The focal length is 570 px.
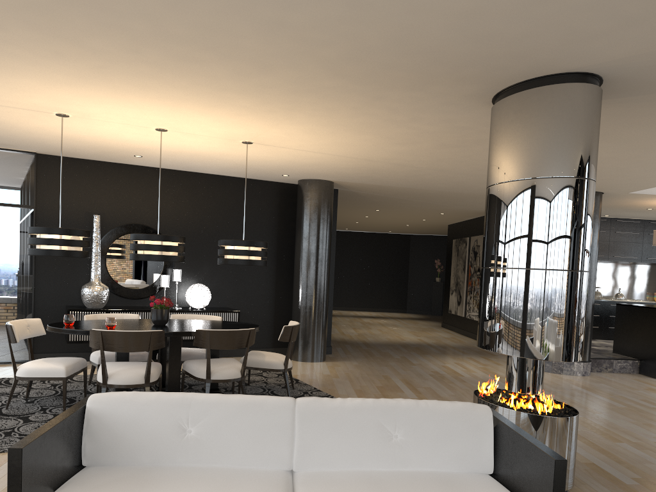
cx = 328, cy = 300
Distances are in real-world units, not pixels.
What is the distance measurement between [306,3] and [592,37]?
155 cm

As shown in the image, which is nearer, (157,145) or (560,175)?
(560,175)

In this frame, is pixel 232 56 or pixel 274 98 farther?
pixel 274 98

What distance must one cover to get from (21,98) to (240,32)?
2.64m

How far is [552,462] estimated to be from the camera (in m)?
2.15

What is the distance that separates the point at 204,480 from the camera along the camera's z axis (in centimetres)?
239

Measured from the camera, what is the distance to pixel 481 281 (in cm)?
424

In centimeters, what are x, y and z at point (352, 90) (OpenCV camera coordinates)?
(18, -154, 415)

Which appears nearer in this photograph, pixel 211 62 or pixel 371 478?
pixel 371 478

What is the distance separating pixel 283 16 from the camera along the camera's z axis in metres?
2.98

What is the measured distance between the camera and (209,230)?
838 centimetres

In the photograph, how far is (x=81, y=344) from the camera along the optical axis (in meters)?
7.71

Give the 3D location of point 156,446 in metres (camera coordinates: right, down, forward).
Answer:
(-0.78, 0.67, 2.58)

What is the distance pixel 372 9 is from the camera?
284cm

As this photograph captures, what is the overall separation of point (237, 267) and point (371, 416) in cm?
623

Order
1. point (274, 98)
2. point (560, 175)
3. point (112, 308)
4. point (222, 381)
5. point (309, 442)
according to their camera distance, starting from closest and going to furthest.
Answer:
point (309, 442)
point (560, 175)
point (274, 98)
point (222, 381)
point (112, 308)

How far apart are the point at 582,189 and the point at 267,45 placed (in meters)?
2.16

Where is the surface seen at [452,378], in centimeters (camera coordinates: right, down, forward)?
(170, 108, 773)

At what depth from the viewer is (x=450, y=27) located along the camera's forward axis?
3.01m

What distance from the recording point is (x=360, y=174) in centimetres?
778

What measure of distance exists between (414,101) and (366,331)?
9.14 meters

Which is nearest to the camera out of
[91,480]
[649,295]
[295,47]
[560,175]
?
[91,480]

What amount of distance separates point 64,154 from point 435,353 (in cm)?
668
